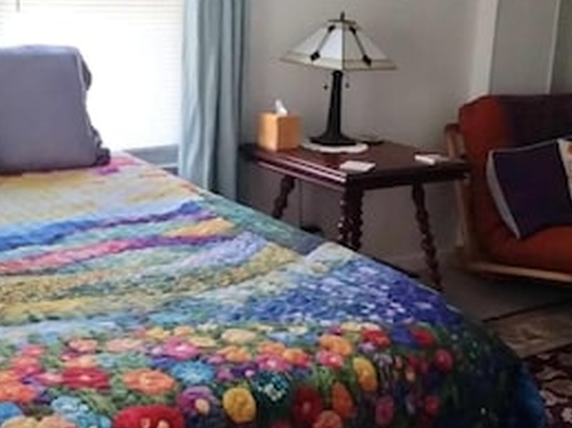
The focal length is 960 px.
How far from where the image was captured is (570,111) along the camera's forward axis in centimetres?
431

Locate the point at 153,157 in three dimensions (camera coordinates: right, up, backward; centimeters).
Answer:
(-50, 21, -367)

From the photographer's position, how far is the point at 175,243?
2.40 m

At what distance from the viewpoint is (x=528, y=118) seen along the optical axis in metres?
4.16

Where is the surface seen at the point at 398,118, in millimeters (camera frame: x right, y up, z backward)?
(503, 429, -4284)

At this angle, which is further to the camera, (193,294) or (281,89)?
(281,89)

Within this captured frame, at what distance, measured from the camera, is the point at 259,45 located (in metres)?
3.79

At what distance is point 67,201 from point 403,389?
1246 mm

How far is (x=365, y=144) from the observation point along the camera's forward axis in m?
3.86

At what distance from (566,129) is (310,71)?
1203mm

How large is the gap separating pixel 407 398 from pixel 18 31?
2.06 m

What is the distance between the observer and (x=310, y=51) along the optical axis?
3658mm

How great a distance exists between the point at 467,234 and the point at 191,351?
2.58 metres

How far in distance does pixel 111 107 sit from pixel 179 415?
2139 millimetres

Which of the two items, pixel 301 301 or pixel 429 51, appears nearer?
pixel 301 301

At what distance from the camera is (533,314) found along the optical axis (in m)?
3.97

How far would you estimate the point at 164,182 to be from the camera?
2946 millimetres

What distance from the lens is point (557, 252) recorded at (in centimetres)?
378

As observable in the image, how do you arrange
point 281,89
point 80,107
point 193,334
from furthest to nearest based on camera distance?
point 281,89
point 80,107
point 193,334

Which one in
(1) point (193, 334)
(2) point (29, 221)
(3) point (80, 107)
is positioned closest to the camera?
(1) point (193, 334)

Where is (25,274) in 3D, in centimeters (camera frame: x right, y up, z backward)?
(-57, -13, -213)

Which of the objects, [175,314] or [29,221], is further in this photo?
[29,221]

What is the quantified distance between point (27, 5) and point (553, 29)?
97.1 inches
